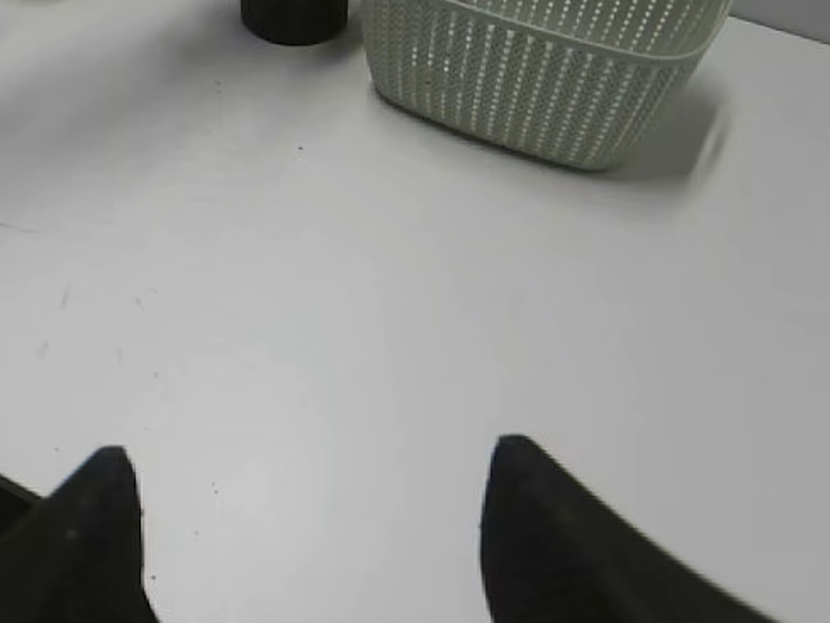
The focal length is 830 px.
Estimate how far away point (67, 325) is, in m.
0.43
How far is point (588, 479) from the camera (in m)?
0.38
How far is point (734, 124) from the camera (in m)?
0.54
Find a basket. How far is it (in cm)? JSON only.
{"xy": [542, 44], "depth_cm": 44.7}
